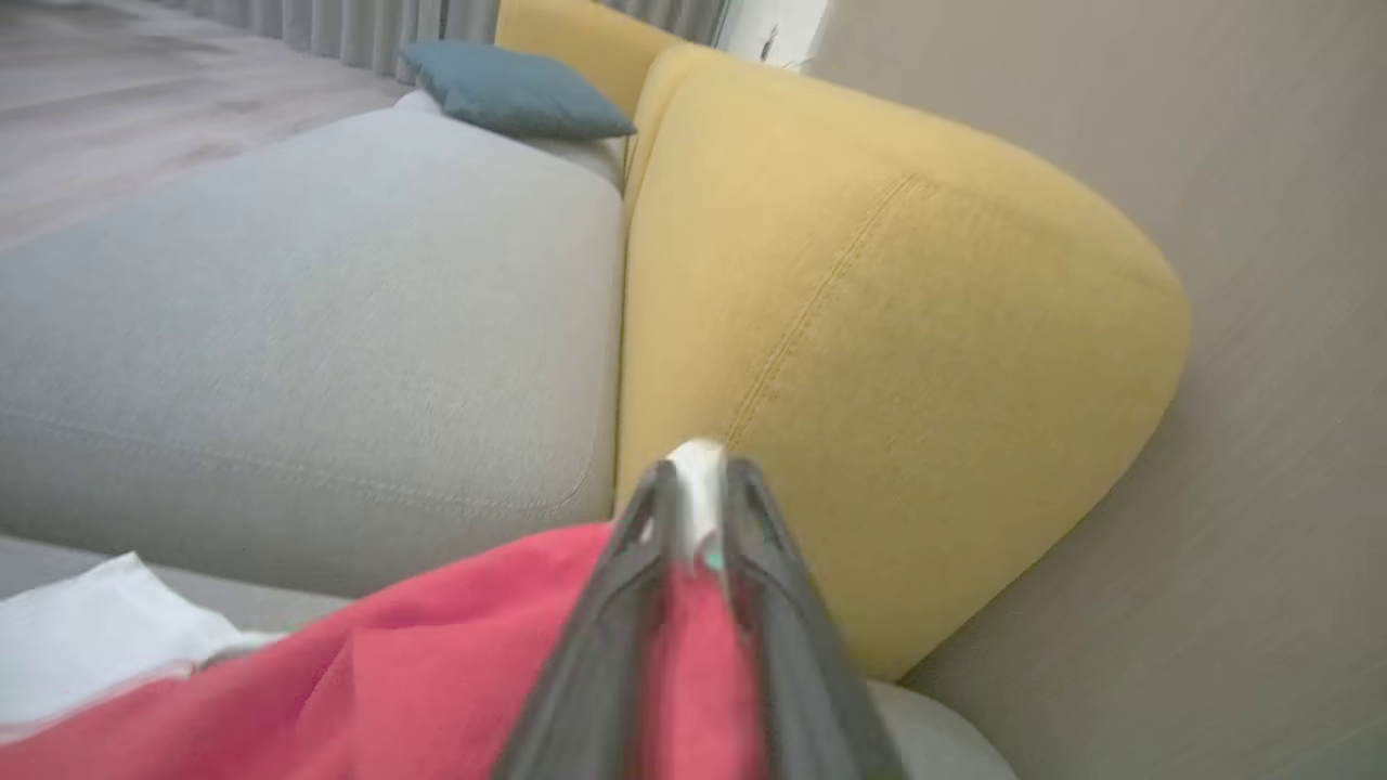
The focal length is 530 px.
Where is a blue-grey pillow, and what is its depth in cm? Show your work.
Position in the image: (513, 93)
Opposite edges: (416, 72), (626, 117)
Span in the image = √((626 - 416)² + (117 - 72)²) = 215 px
Actual span ≈ 50.1 cm
Distance = focal length · actual span / span in the image = 530 · 50.1 / 215 = 123.5 cm
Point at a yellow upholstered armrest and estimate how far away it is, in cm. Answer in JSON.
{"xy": [570, 30], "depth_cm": 208.2}
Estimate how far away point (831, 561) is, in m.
0.373
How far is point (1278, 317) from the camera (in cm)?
32.2
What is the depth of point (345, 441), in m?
0.389
